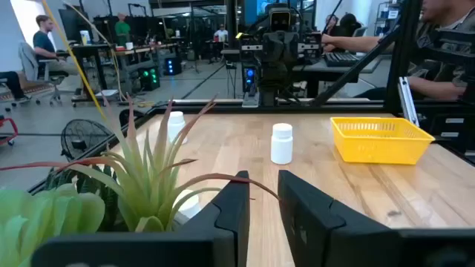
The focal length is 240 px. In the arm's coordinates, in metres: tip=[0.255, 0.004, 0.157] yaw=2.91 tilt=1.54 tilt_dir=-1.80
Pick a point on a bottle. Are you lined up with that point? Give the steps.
Bottle: pixel (283, 138)
Spot straight below the gripper: below the picture
Offset right in the picture ≈ 0.064 m
Offset up in the picture ≈ 0.315 m
Picture right, in the arm's axes = (cos(yaw), sin(yaw)) = (cos(2.91), sin(2.91)) = (-0.973, 0.230)
Picture up, in the arm's axes = (-sin(yaw), cos(yaw)) = (-0.230, -0.973)
Move = offset right × picture right + offset up × picture up = 0.064 × (-0.973, 0.230) + 0.315 × (-0.230, -0.973) = (-0.135, -0.292) m
New position = tip + move = (0.255, 0.004) + (-0.135, -0.292) = (0.120, -0.288) m
Length of the move = √((-0.135)² + (-0.292)²) = 0.322 m
Lined up (within 0.02 m)? 0.322 ≥ 0.02, so no
